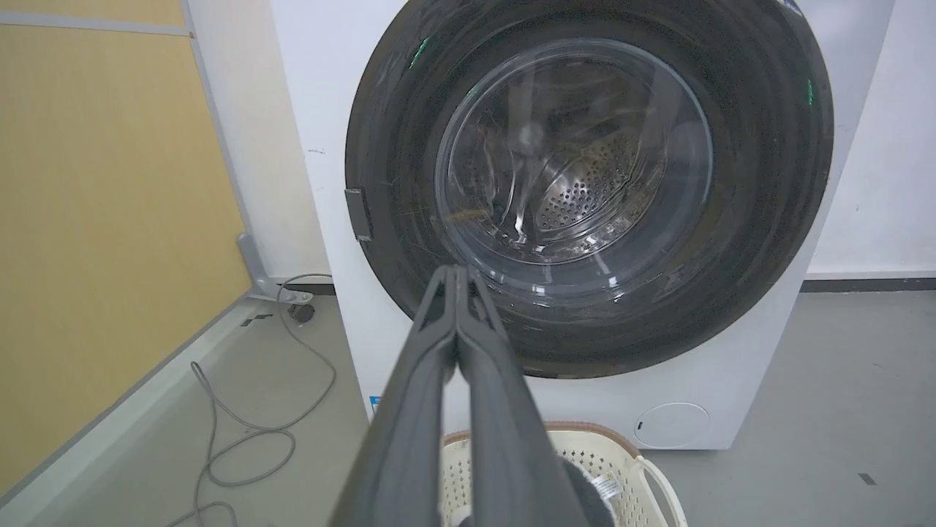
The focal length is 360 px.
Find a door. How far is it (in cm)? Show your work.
Position in the image: (760, 218)
Edge pixels: (348, 189), (824, 189)
Span in the image = 824 - 348 = 476 px
True span ~ 48.9 cm
Distance from the camera = focal length * true span / span in the image = 360 * 48.9 / 476 = 37.0 cm
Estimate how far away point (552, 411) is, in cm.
56.5
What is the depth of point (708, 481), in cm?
56.5
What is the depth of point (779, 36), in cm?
28.5
